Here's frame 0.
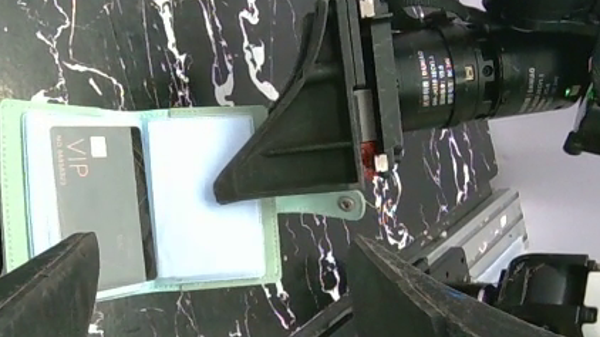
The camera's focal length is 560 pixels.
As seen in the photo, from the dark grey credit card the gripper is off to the right.
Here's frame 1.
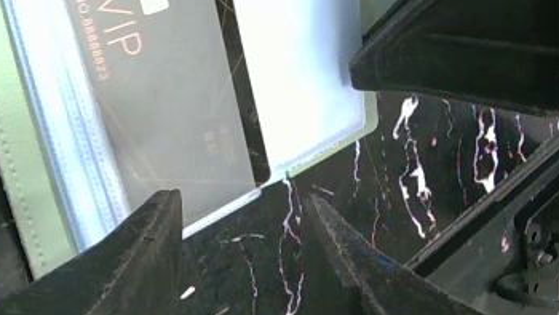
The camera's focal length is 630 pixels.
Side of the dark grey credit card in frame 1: left.
